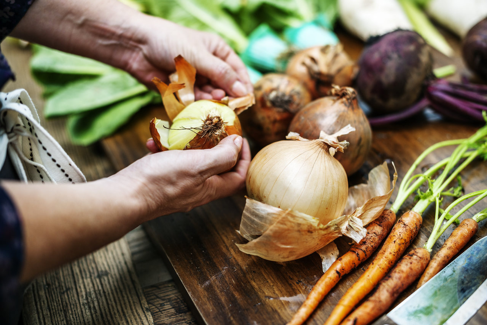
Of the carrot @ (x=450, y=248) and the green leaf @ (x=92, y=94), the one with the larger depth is the green leaf.
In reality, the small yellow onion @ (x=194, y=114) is 6.6 cm wide.
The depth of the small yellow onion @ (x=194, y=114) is 35.9 cm.
